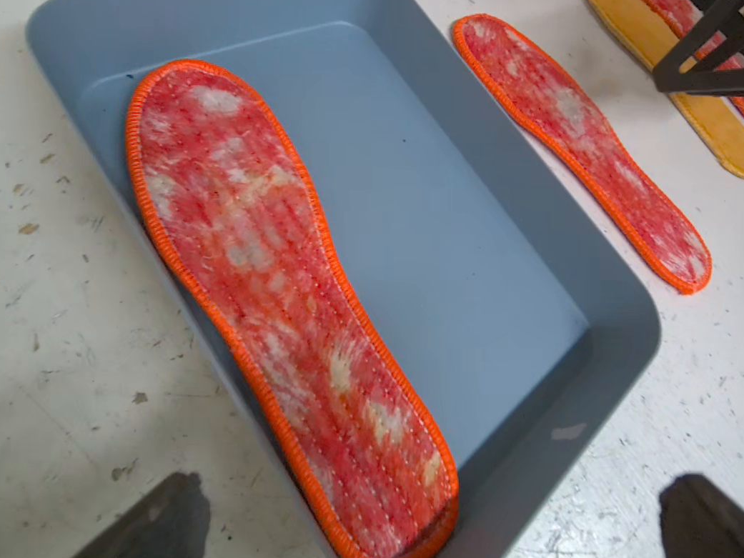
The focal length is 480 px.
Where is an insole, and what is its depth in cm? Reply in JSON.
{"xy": [227, 200], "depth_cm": 21.6}
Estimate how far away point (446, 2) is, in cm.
36.4
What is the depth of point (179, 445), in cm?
17.8
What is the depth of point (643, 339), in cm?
24.0
